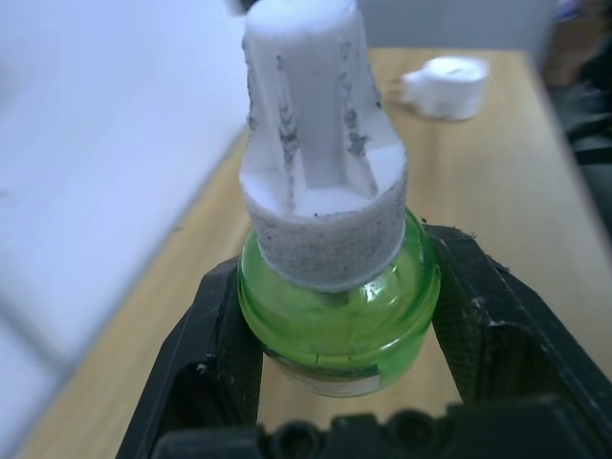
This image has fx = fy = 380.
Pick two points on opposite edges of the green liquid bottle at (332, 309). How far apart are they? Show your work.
Physical size ≈ 3.7 cm
Edge pixels: (247, 321), (437, 295)
Size in pixels = √((437 − 247)² + (321 − 295)²) = 192 px
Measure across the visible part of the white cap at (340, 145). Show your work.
Physical size ≈ 2.6 cm
Edge pixels: (248, 145), (403, 145)
Size in pixels = 403 − 248 = 155 px
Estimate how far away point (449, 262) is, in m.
0.07
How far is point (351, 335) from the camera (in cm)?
6.6
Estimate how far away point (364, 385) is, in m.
0.07
